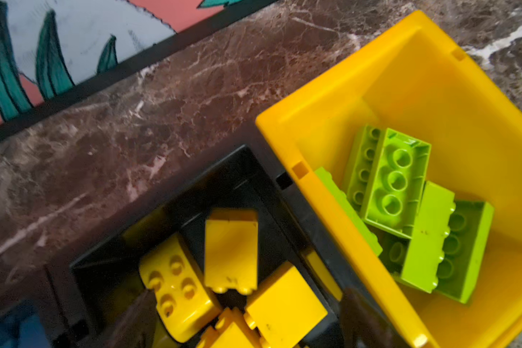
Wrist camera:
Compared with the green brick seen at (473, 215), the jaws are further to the left in the image.
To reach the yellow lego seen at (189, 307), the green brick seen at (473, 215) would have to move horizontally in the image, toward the left.
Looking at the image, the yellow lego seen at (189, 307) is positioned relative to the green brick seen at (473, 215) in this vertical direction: down.
